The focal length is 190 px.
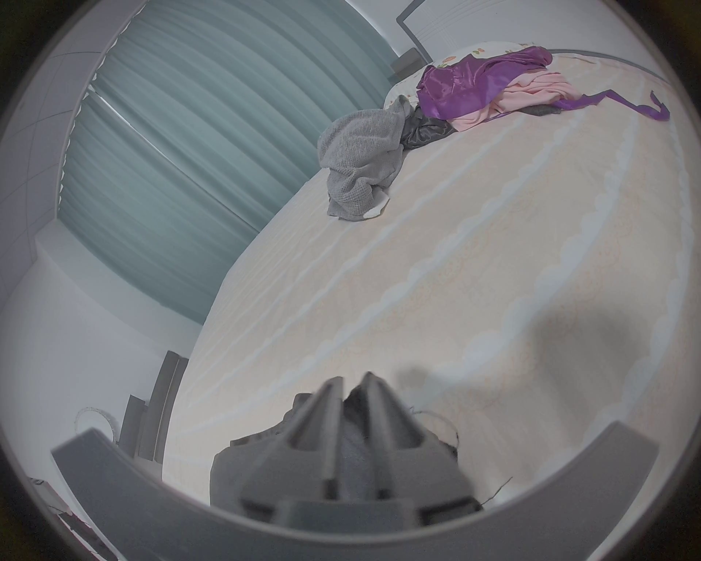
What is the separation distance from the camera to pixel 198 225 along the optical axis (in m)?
1.311

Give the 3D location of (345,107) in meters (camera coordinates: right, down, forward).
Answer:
(-0.026, -1.196, 1.022)

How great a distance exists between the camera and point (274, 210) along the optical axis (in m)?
1.391

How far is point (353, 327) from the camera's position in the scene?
0.534ft

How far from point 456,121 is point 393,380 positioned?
0.369m

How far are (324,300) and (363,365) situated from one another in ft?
0.323

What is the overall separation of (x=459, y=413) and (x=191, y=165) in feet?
5.903

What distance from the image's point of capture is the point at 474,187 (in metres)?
0.152

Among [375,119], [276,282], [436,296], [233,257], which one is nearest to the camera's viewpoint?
[436,296]

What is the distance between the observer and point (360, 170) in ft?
0.757

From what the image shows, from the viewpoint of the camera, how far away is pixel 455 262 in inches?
5.10

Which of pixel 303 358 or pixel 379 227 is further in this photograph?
pixel 379 227

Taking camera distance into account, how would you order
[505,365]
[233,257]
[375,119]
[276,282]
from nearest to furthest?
[505,365] < [375,119] < [276,282] < [233,257]

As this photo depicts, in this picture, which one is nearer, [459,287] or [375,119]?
[459,287]

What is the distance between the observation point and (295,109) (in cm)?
96.8

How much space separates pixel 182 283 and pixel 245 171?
1412mm

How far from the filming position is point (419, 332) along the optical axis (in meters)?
0.120

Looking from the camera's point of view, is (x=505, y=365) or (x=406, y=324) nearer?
(x=505, y=365)

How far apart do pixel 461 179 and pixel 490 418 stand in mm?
211

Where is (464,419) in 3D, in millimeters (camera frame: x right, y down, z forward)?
(59, 71, 75)

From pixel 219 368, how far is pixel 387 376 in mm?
399

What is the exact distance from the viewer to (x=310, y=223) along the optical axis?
423 mm

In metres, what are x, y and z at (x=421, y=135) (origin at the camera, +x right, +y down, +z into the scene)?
(0.128, -0.259, 0.272)
